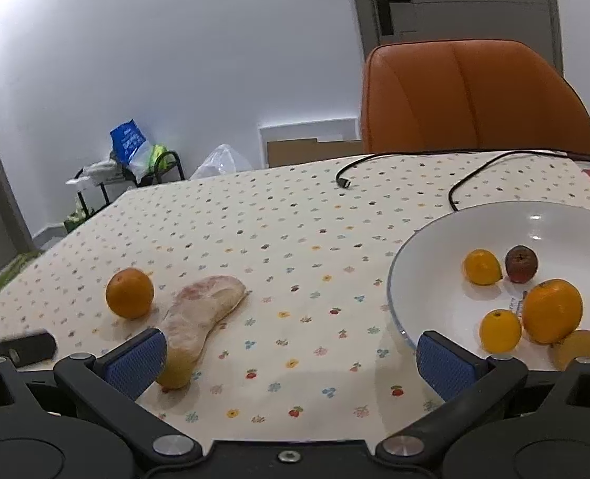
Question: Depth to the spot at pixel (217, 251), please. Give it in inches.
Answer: Around 15in

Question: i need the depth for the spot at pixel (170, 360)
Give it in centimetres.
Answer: Around 22cm

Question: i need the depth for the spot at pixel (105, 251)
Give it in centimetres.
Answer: Around 43cm

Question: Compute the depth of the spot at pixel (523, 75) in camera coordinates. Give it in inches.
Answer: Around 23in

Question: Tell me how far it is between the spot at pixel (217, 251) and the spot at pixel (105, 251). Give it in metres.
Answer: Around 0.16m

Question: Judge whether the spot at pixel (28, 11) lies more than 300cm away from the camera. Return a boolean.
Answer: False

